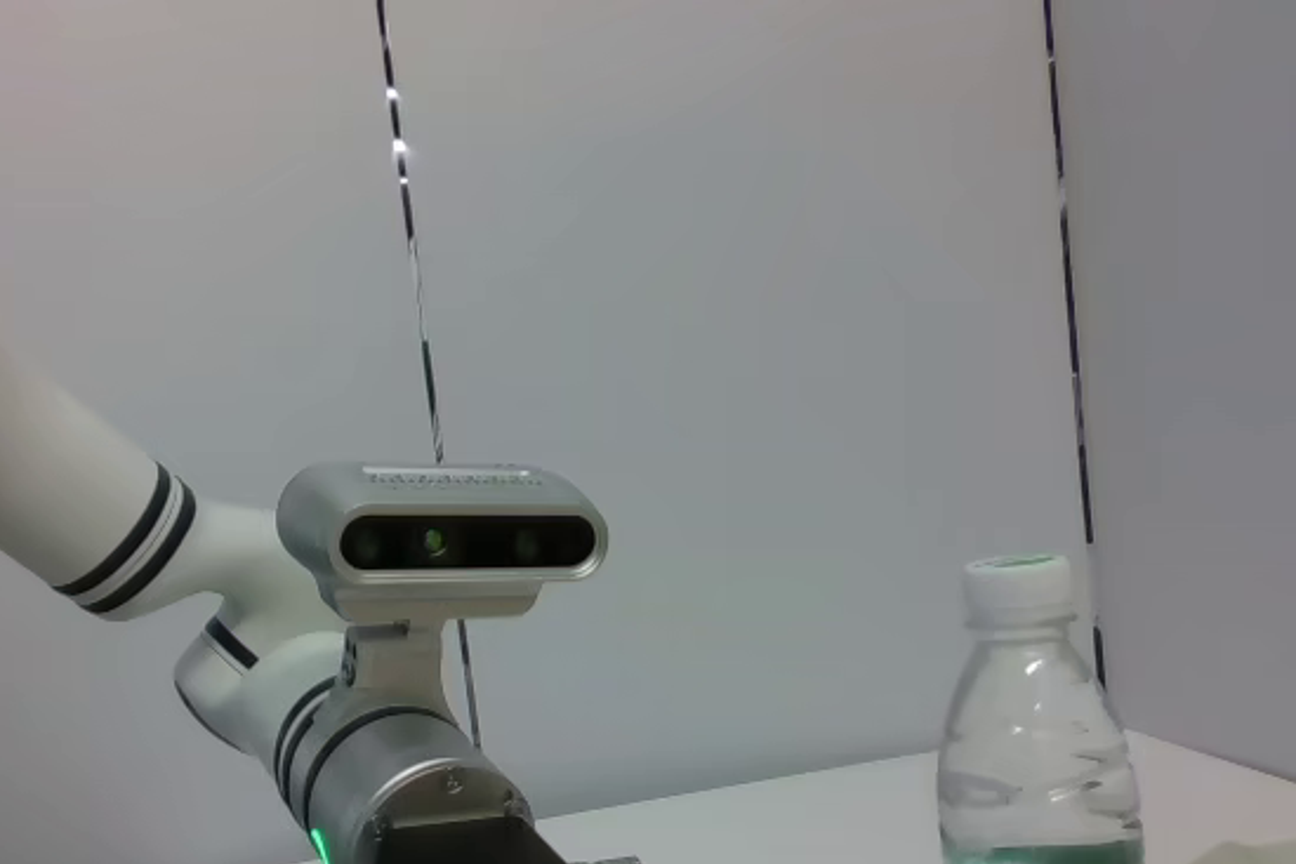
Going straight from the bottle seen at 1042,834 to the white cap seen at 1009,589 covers 7.3cm.
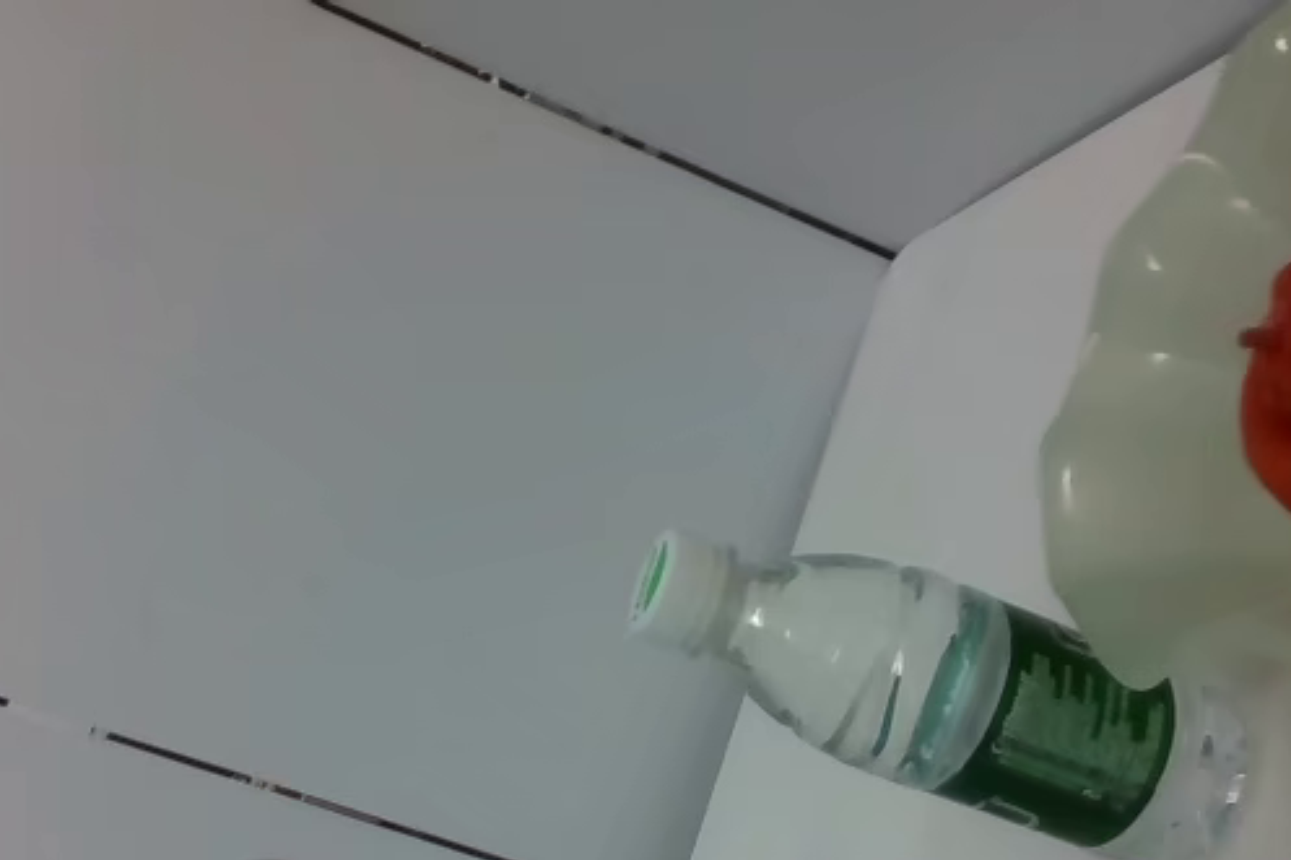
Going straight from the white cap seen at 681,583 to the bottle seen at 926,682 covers 7.2cm.
